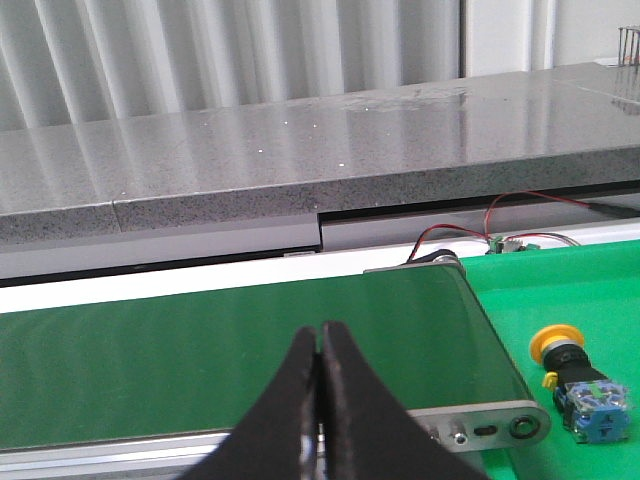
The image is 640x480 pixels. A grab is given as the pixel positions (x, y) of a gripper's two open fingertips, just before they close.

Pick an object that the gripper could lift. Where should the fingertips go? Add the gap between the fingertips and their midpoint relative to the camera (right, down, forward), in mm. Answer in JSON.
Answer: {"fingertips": [[516, 368], [606, 359]], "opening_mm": 64, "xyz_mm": [177, 98, 358]}

